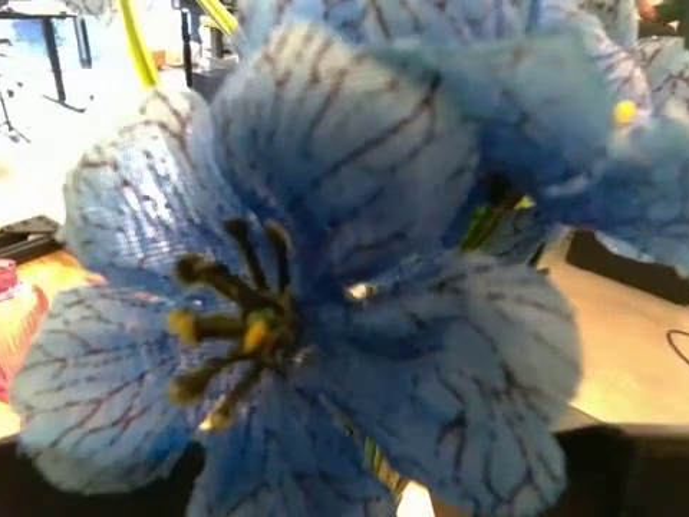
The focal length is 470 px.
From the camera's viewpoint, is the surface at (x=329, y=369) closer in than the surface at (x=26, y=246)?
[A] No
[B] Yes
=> [B] Yes
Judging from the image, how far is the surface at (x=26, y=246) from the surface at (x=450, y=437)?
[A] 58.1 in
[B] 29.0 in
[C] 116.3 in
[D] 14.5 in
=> [B] 29.0 in
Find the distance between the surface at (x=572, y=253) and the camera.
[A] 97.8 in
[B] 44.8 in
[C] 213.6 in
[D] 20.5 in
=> [A] 97.8 in
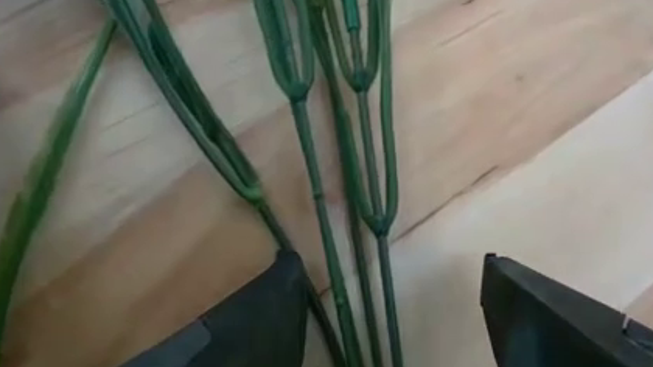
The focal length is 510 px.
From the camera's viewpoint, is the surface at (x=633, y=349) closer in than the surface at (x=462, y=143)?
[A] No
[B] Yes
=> [B] Yes
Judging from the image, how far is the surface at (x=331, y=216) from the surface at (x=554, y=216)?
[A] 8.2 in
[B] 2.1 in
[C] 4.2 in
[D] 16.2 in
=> [B] 2.1 in
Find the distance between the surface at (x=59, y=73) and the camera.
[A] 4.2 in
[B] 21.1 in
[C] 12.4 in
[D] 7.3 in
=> [A] 4.2 in
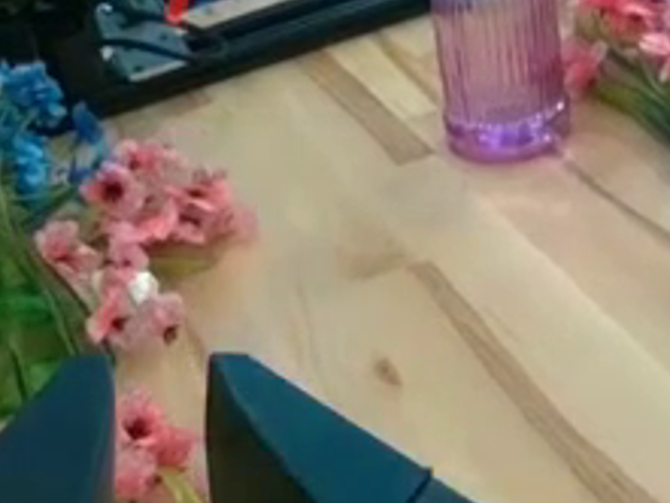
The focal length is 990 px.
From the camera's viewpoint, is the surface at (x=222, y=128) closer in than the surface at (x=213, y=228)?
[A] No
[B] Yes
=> [A] No
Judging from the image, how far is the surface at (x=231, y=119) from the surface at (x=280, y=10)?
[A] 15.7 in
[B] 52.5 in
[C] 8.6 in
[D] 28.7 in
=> [C] 8.6 in
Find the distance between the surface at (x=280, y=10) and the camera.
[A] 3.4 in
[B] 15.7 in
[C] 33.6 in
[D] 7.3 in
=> [C] 33.6 in
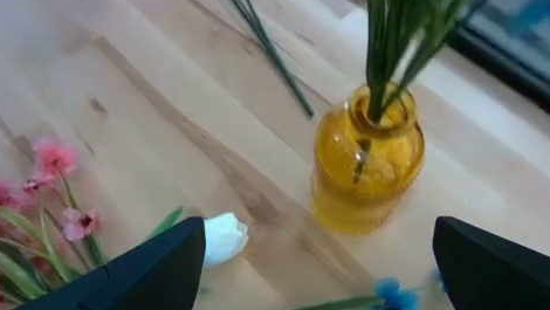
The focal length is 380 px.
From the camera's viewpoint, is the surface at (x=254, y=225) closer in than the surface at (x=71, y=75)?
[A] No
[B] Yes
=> [B] Yes
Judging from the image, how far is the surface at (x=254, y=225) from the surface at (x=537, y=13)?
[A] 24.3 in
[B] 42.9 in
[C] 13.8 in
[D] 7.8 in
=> [C] 13.8 in
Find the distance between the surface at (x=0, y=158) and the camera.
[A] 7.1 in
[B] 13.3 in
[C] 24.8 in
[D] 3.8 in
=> [B] 13.3 in
